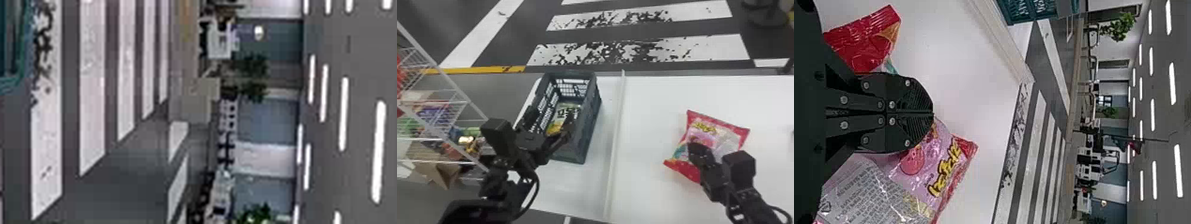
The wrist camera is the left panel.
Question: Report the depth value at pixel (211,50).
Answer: 9.30 meters

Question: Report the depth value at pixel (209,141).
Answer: 14.50 meters

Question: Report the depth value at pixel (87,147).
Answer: 3.41 meters

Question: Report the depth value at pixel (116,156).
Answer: 4.22 meters

